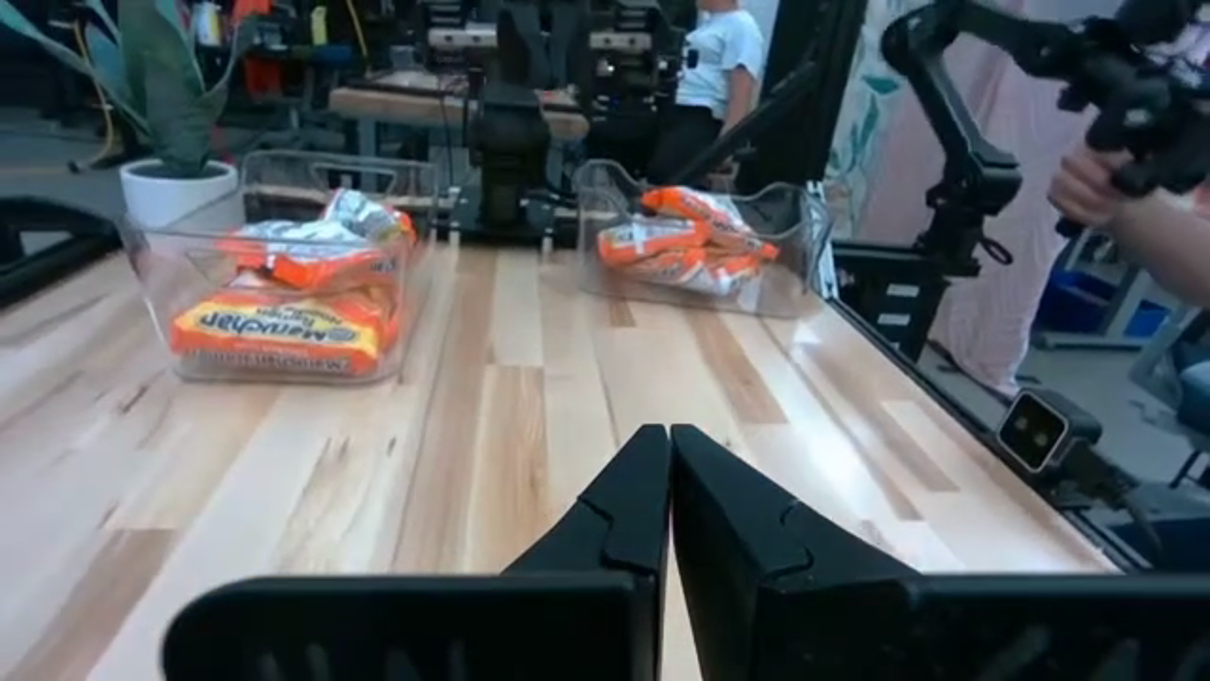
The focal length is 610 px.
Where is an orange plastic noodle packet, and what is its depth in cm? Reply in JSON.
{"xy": [677, 201], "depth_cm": 62.7}
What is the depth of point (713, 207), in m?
0.631
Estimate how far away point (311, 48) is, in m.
3.685
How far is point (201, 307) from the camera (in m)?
0.409
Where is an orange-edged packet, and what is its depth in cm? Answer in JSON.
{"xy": [639, 239], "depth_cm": 61.2}
